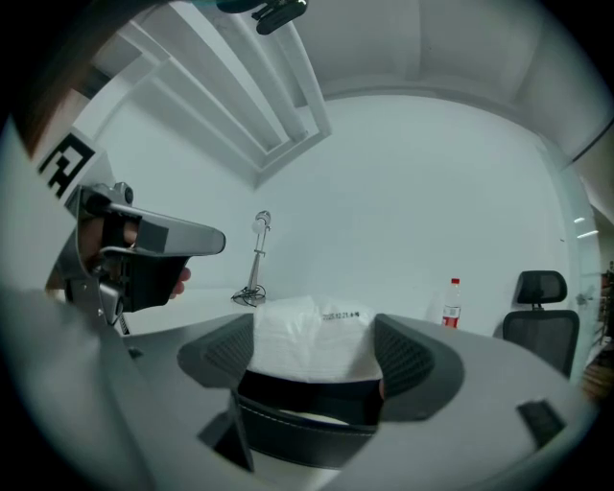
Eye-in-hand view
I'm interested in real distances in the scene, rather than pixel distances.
Operator: Calculate the distance from pixel column 287, row 160 to pixel column 285, row 309.
Robot: 110.1 cm.
Operator: What's farther from the viewpoint: the tissue pack at column 307, row 340 or pixel column 363, row 168?
Robot: Pixel column 363, row 168.
Operator: Figure out whether pixel column 222, row 296 or pixel column 316, row 117 is nearer the camera.
Robot: Pixel column 222, row 296.
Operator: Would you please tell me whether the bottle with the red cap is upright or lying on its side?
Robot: The bottle is standing upright.
Operator: Could you tell me how far apart the tissue pack at column 307, row 340 and pixel column 222, row 296 really are?
Robot: 73.0 cm.
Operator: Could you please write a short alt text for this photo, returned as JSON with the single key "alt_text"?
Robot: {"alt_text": "Fisheye view of a gripper holding a white package in a pale room, with a second handheld gripper on the left."}
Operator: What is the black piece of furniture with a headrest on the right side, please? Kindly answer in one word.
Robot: Chair
